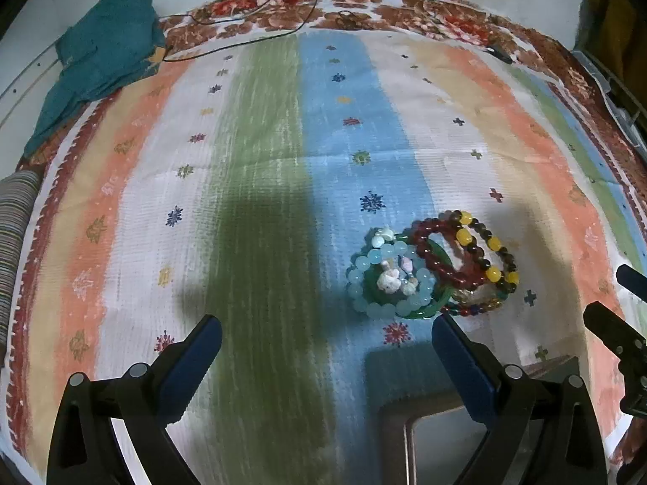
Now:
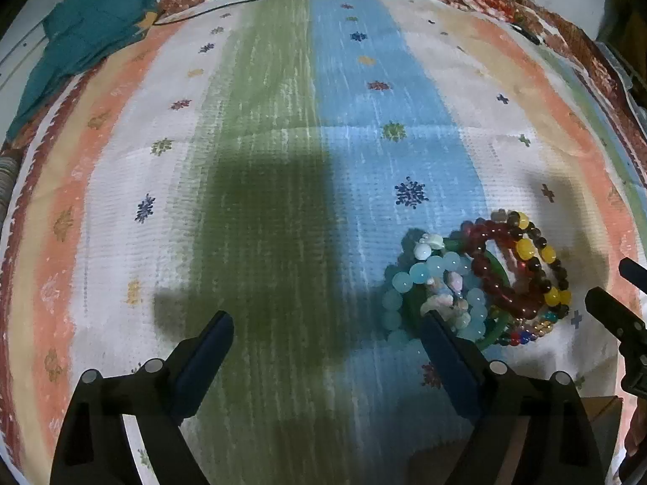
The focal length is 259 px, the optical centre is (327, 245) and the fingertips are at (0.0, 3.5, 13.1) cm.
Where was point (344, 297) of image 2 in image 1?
[321, 275]
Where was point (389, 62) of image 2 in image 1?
[362, 99]
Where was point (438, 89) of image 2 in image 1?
[401, 120]
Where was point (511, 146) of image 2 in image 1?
[461, 160]
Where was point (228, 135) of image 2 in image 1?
[236, 164]
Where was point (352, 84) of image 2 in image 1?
[331, 121]
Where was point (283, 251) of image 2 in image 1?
[277, 245]
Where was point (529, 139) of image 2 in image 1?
[481, 153]
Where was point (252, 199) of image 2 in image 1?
[255, 209]
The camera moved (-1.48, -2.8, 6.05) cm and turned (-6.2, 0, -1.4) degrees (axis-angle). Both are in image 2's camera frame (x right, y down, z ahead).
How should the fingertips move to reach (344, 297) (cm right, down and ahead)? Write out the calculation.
In image 1: (321, 275)
Lens distortion: small
With the camera's turn undone = (321, 275) rotated by (6.2, 0, 1.4) degrees = (321, 247)
Shift in y = 247 - 297 = -50 px
Pixels from centre = 247 - 245 = 2 px
Depth = (focal length × move down - pixels from centre × move ahead) / shift = (259 × (-2.8) - 2 × 6.05) / (-50) = (-725.2 - 12.1) / (-50) = -737.3 / (-50) = 14.7 cm
Right of the camera = (x - centre x) × depth / focal length = (344 - 327) × 14.7 / 259 = 1.0 cm
Down from the camera = (y - centre y) × depth / focal length = (297 - 245) × 14.7 / 259 = 3.0 cm
From the fingertips = (right, down, depth) - fingertips = (1.0, 3.0, 14.7) - (0.0, 3.5, 13.1) = (1.0, -0.5, 1.6) cm
Between the fingers? no
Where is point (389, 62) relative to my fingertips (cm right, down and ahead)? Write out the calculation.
In image 1: (362, 99)
Lens distortion: too large to triangulate
Depth ≈ 21.8 cm
Right of the camera ≈ 6.6 cm
Down from the camera ≈ -19.4 cm
From the fingertips = (right, down, depth) - fingertips = (6.6, -19.4, 21.8) - (0.0, 3.5, 13.1) = (6.6, -22.9, 8.7) cm
Between the fingers? no
